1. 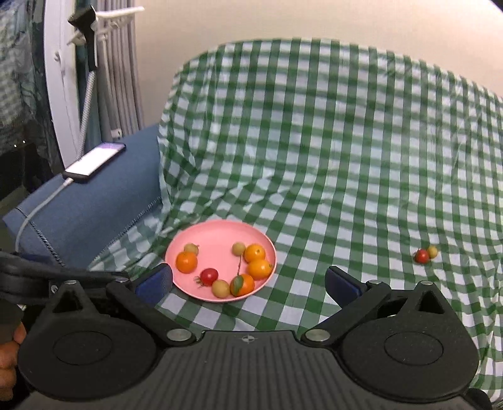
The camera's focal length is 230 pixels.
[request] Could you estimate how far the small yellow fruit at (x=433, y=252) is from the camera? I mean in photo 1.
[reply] The small yellow fruit at (x=433, y=252) sits about 41.0 cm away.
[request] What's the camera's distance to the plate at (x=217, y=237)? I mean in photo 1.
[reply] That's 47.8 cm.
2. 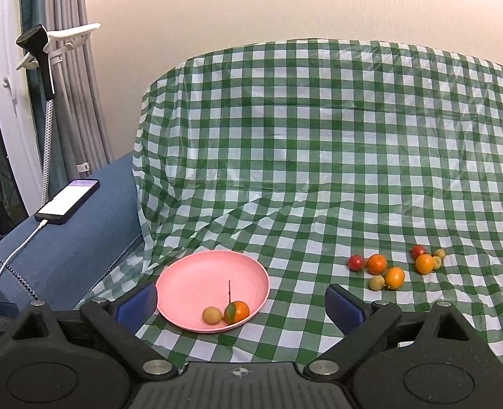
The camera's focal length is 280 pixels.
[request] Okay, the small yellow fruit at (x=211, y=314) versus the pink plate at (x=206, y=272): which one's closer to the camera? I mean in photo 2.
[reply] That would be the small yellow fruit.
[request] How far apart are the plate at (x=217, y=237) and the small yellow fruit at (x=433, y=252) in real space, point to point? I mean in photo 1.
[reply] About 49.1 cm, straight-line.
